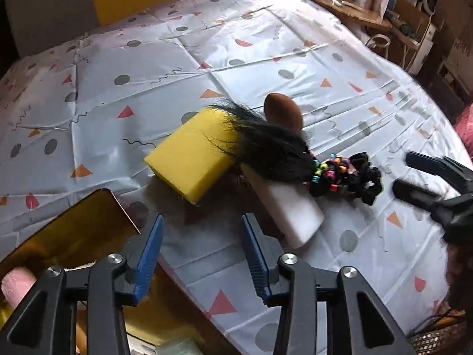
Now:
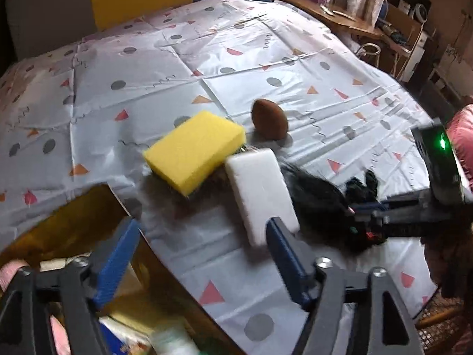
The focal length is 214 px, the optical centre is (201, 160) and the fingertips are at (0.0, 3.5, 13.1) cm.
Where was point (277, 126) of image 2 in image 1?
[291, 121]
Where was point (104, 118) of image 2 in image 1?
[107, 116]
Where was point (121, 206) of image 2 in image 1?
[123, 212]
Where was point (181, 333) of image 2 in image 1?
[190, 345]
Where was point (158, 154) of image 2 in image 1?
[163, 155]
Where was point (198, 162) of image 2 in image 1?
[205, 164]
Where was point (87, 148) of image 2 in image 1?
[89, 148]
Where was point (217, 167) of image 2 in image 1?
[226, 170]
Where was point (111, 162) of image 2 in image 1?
[114, 163]
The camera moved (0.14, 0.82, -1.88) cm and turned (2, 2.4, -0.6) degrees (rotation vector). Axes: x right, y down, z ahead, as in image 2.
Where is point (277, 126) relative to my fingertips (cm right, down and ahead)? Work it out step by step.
Match in image 1: (291, 121)
Lens distortion: small
Without the rotation = (291, 121) rotated by (-2, -2.4, 0.6) degrees = (281, 130)
Parallax in x = 281 - 277 = 4 px, too small to triangulate
Depth by eye ≈ 27.1 cm
Right of the camera ≈ 10.1 cm
Down from the camera ≈ -4.6 cm
From the fingertips = (right, down, depth) - fingertips = (10.1, -4.6, 27.1) - (0.0, 3.5, 13.1) = (10.1, -8.1, 14.0) cm
Is that point where the fingertips would close? no
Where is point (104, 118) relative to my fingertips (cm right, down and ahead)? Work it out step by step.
Match in image 1: (107, 116)
Lens distortion: too large to triangulate
Depth by eye ≈ 31.2 cm
Right of the camera ≈ -15.5 cm
Down from the camera ≈ -6.7 cm
From the fingertips = (right, down, depth) - fingertips = (-15.5, -6.7, 31.2) - (0.0, 3.5, 13.1) = (-15.5, -10.2, 18.1) cm
Is that point where the fingertips would close? no
